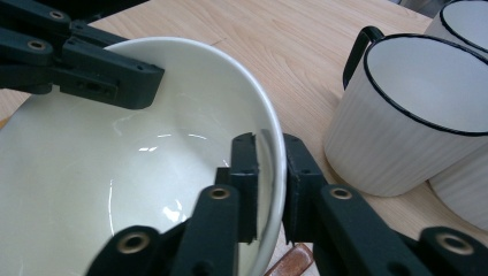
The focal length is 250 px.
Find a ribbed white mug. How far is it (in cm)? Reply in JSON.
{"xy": [409, 124], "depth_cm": 13.5}
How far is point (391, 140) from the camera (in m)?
0.150
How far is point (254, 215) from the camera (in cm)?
7.1
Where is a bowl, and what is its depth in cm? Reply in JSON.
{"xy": [108, 167], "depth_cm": 12.9}
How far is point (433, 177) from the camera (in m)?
0.205
